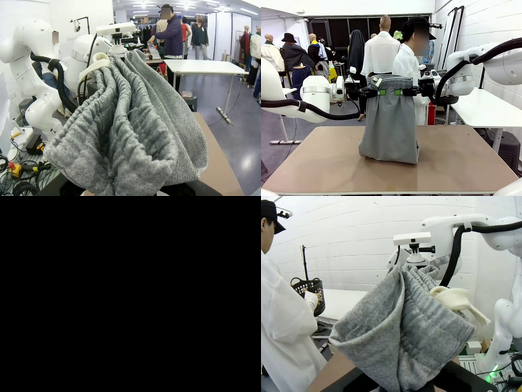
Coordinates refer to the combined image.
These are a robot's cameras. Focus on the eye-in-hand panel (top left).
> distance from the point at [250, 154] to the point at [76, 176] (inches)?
Just about 83in.
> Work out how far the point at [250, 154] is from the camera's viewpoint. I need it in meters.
Roughly 1.35m.
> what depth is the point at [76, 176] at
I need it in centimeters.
The depth is 8cm.
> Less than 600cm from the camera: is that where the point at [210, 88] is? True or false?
true
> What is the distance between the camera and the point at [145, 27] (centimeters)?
Somewhere near 359cm.
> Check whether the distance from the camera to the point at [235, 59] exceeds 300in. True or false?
false
